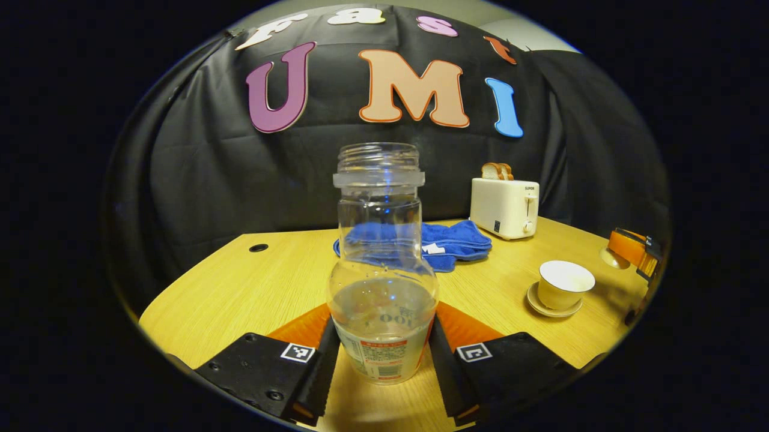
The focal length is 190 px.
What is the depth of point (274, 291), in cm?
24.4
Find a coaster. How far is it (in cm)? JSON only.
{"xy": [532, 297], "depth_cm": 16.2}
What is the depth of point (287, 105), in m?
0.383
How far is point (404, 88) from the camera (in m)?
0.392
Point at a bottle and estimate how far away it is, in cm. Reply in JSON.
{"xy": [382, 282], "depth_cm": 8.3}
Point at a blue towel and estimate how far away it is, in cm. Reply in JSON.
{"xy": [455, 242], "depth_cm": 35.1}
